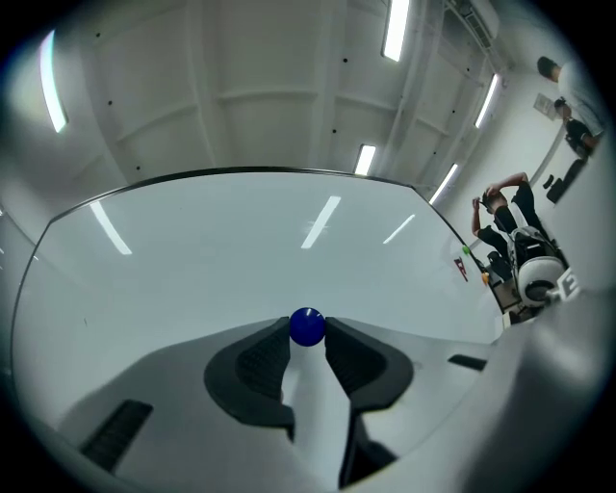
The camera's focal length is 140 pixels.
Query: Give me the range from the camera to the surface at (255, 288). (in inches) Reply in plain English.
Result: About 5.2 inches.
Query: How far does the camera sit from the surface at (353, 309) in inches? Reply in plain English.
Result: Close to 5.5 inches.
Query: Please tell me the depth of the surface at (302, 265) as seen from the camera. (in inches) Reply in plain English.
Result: Somewhere near 6.3 inches.
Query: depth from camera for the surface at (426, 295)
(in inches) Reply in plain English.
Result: Around 6.8 inches.
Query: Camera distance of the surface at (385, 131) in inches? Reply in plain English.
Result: Maybe 84.7 inches.
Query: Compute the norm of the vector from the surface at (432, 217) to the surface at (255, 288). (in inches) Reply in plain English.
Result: Approximately 19.2 inches.
